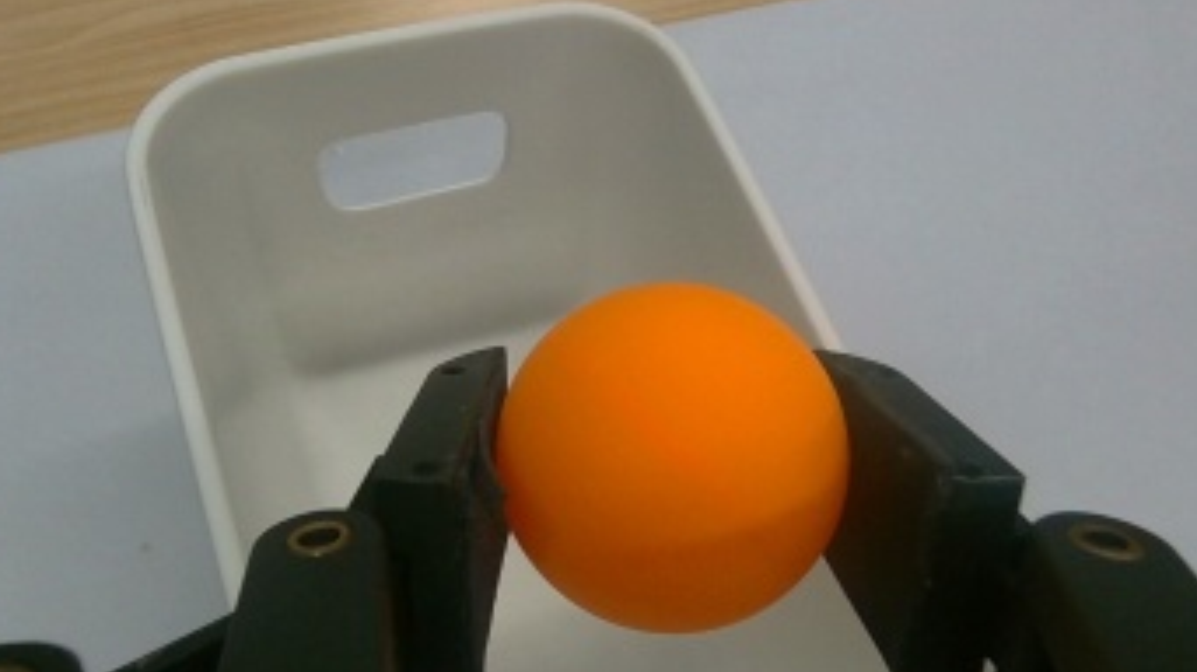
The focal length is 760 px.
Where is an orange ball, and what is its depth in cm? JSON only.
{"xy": [670, 421], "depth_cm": 8.2}
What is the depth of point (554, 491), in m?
0.085
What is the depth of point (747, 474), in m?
0.082
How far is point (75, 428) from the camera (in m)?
0.204
